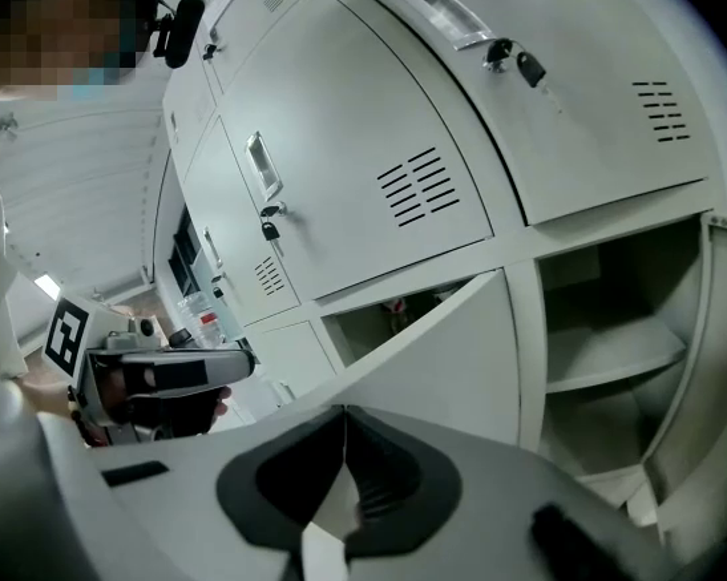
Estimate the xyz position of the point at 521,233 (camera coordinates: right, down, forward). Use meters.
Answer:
(0.148, -0.055, 0.163)

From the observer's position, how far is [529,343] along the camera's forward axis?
187mm

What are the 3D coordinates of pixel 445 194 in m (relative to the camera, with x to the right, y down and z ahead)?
(0.081, -0.093, 0.183)

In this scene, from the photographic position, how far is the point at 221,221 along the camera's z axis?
0.37 meters

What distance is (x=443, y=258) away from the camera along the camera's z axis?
8.09 inches

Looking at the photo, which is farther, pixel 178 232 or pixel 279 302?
pixel 178 232

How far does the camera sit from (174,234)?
2.21 meters

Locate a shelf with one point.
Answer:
(616, 352)

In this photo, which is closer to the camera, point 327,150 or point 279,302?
point 327,150

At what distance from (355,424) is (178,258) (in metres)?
3.87

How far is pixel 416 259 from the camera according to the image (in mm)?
216

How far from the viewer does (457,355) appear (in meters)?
0.14

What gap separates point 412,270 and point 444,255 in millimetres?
38

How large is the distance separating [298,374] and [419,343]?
1.235 feet

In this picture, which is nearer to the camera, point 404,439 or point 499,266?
point 404,439

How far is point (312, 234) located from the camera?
0.851 ft

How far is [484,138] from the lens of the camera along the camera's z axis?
0.489 ft

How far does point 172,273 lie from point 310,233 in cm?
415.5
